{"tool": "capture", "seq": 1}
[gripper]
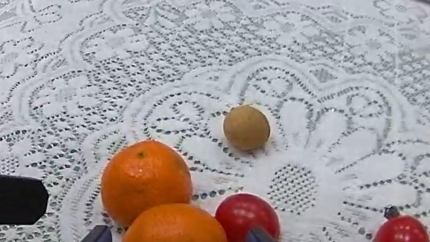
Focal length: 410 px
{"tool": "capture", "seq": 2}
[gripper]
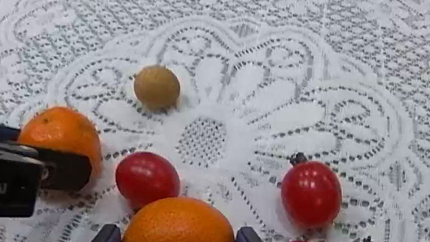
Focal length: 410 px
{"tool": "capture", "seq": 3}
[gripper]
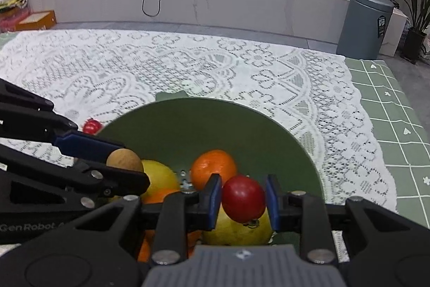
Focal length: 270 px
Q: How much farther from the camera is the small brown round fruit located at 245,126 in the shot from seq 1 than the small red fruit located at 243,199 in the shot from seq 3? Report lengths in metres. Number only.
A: 0.095
